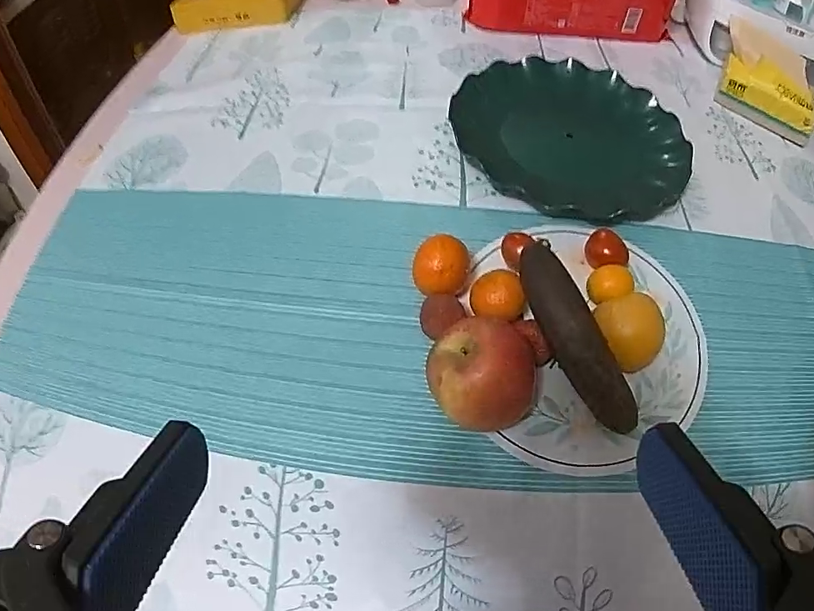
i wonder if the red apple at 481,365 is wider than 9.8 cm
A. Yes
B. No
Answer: B
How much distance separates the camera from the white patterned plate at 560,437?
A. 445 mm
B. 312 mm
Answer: B
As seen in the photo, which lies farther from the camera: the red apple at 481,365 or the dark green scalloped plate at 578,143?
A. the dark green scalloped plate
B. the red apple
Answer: A
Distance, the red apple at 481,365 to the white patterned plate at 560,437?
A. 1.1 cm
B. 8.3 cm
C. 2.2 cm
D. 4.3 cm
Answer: B
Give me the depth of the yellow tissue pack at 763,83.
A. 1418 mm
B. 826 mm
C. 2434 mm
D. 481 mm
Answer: D
